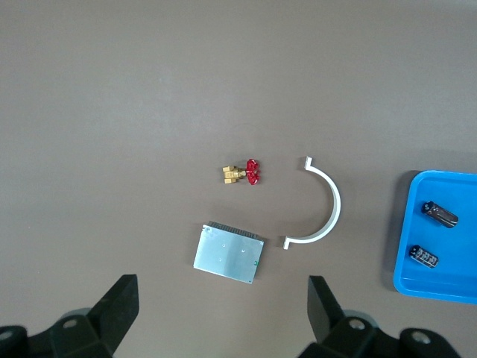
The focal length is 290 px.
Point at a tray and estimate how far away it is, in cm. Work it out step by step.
Position in the image: (453, 280)
Edge pixels: (433, 299), (445, 171)
Apparent size = √((445 − 433)² + (299 − 171)²) = 129 px
True size ≈ 26.2 cm
Distance = focal length × true size ÷ apparent size = 290 × 26.2 ÷ 129 = 58.9 cm
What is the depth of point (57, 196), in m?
0.652
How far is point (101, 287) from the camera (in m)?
0.674
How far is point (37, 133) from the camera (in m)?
0.635
